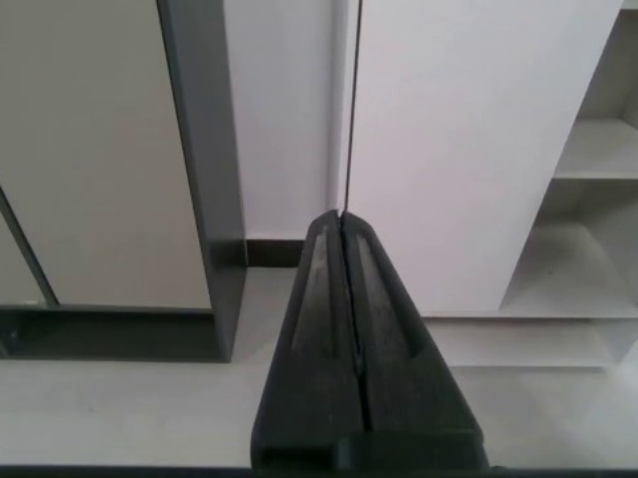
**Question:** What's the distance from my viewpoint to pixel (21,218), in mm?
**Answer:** 542 millimeters.

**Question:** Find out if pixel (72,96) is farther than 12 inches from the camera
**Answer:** Yes.

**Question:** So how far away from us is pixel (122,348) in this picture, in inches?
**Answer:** 28.9 inches.

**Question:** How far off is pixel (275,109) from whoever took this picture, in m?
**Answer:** 0.706 meters.

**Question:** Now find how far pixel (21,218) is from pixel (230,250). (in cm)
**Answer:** 29.7 centimeters.

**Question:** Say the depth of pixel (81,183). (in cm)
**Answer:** 51.0 centimeters.

